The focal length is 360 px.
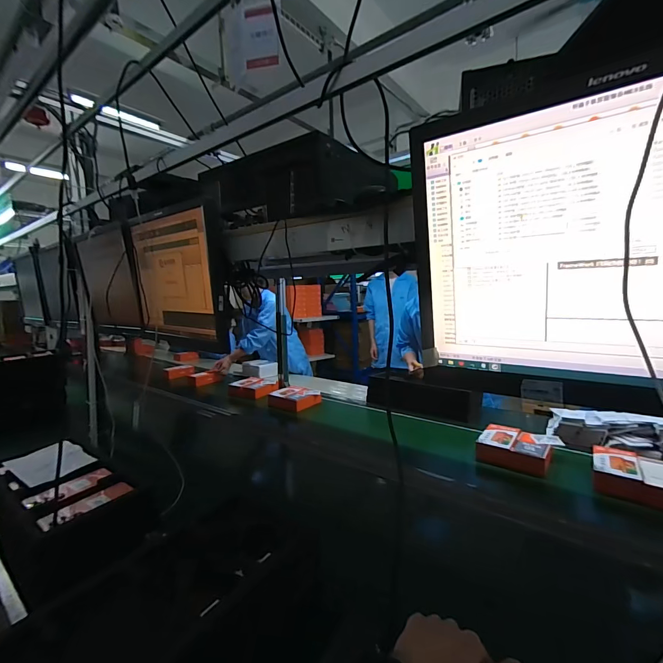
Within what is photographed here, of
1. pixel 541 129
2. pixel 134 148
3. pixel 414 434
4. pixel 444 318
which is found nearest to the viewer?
pixel 541 129

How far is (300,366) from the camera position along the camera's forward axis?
2389 millimetres

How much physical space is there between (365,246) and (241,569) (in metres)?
0.56

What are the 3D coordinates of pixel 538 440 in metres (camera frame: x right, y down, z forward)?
(0.670, 0.352, 1.179)

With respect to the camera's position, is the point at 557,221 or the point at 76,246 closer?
the point at 557,221

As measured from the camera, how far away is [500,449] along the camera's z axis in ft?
3.77

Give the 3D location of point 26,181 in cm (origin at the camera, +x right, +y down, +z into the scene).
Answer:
(-174.7, -85.6, 196.4)

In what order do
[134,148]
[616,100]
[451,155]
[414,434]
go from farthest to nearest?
1. [414,434]
2. [134,148]
3. [451,155]
4. [616,100]

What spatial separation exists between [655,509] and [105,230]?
161.5 cm

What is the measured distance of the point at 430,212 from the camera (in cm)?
42.7

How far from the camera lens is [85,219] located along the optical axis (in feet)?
3.77

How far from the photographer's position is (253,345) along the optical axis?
2.26m

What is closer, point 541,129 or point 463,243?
point 541,129

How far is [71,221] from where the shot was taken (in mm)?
1114

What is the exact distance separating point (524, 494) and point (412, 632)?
3.123 ft

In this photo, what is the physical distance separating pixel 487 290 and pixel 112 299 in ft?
3.09

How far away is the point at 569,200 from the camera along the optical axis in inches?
13.90

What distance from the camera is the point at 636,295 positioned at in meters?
0.35

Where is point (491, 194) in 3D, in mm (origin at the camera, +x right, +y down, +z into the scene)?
(172, -148, 387)

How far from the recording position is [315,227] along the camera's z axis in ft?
2.00

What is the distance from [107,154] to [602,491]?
1812 mm

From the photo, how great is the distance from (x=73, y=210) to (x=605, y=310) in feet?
4.51

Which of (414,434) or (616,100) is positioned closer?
(616,100)
